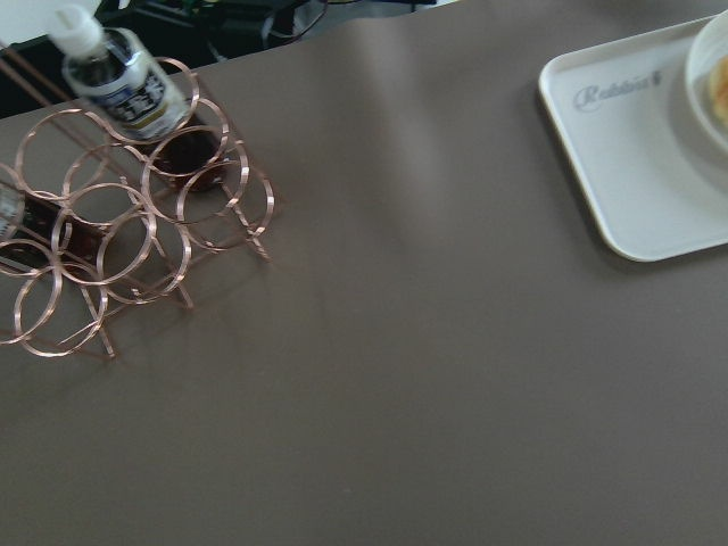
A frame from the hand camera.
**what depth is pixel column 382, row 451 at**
447 millimetres

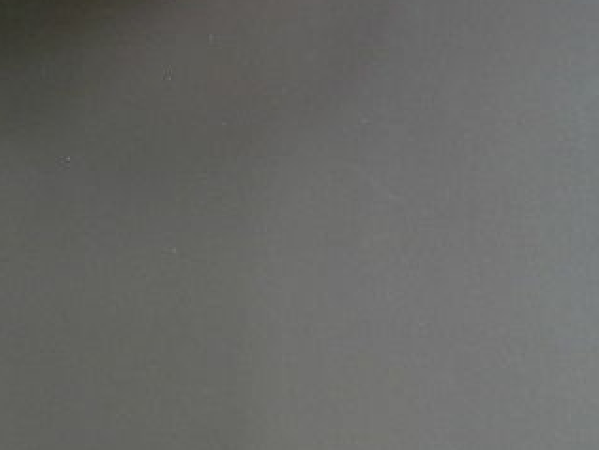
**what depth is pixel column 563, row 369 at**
346 millimetres

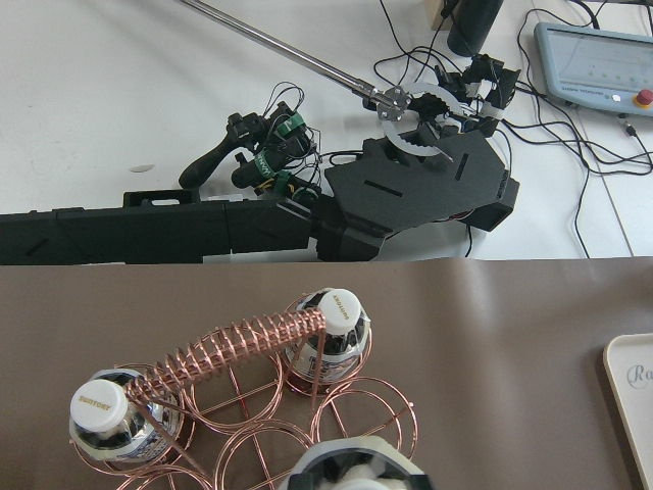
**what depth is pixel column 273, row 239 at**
637 millimetres

